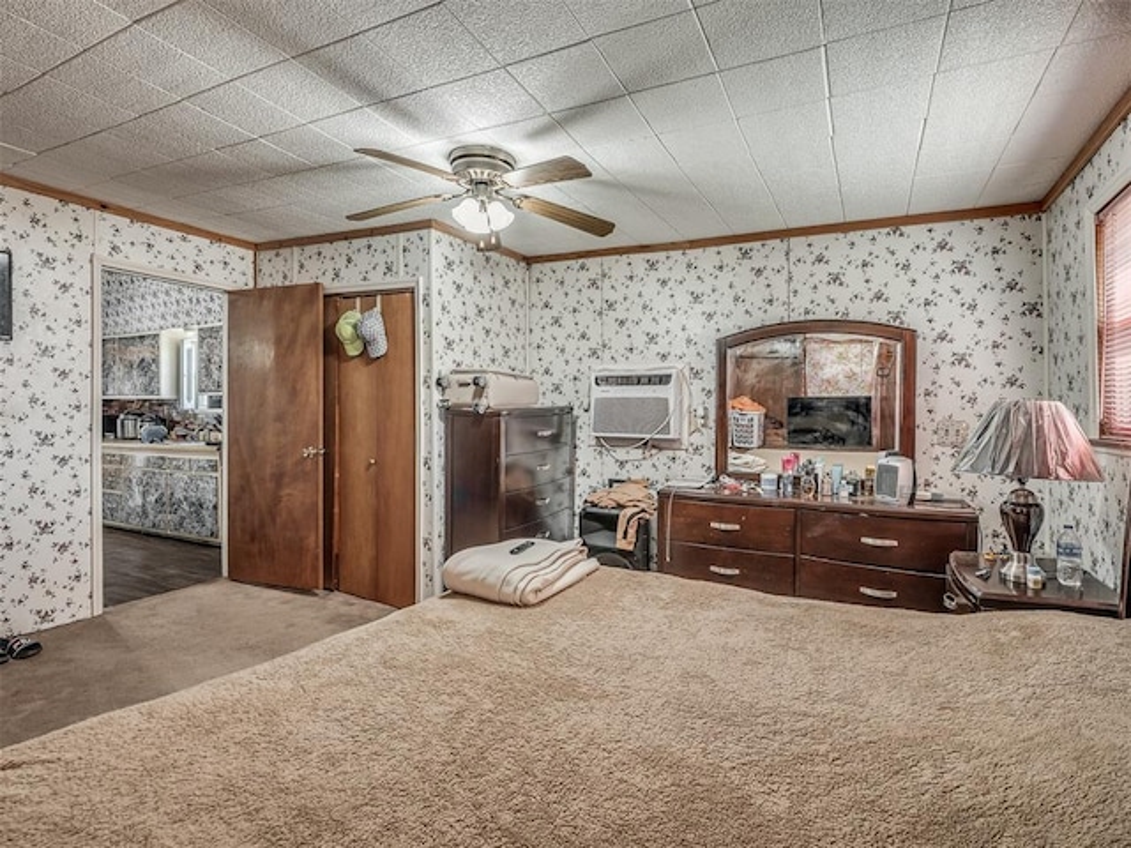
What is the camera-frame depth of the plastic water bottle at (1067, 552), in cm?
218.9
